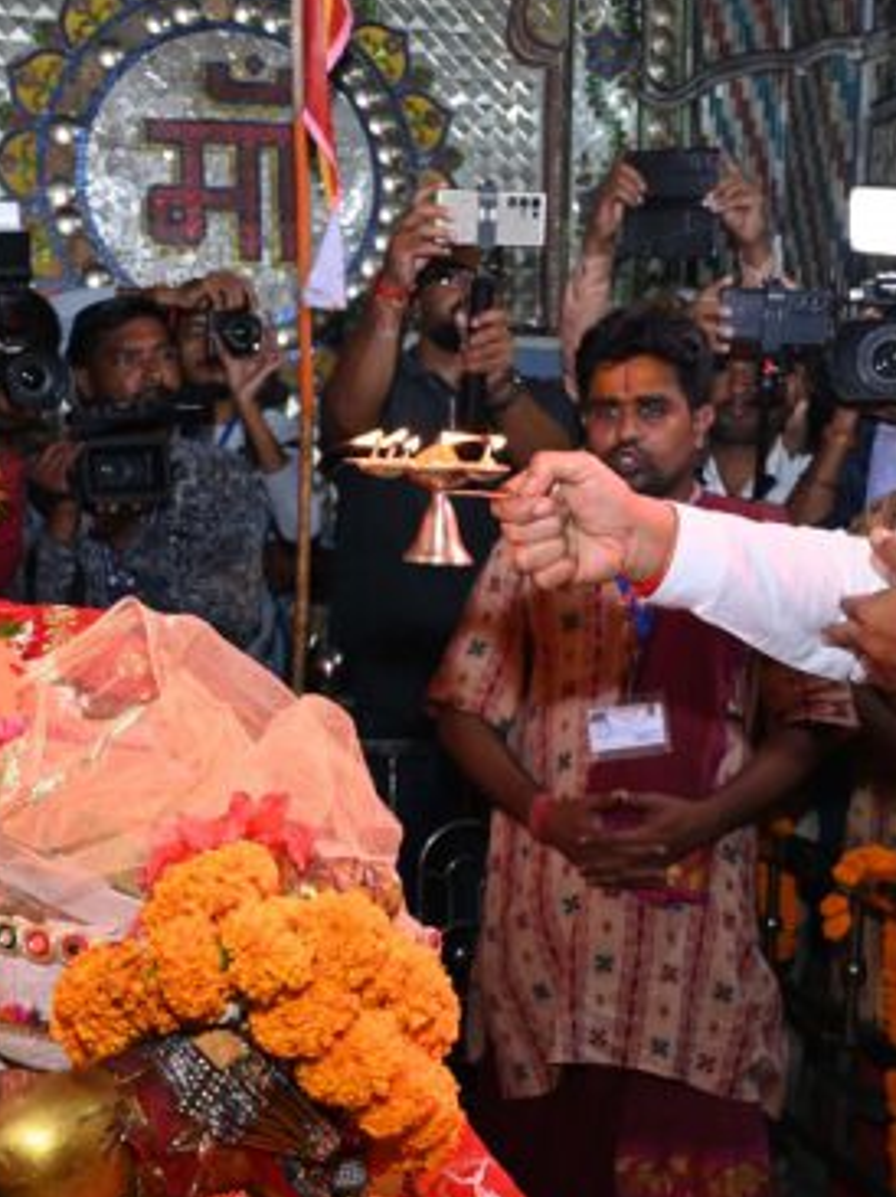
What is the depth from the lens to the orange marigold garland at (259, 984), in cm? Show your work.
Edge pixels: (58, 975), (463, 1127)
Actual size across the line of sight ≈ 35.5 cm
Size in pixels = sqrt((463 - 58)^2 + (1127 - 975)^2) = 433 px
Focal length ≈ 1890 px
Depth = focal length * actual size / size in pixels = 1890 * 35.5 / 433 = 155.0 cm
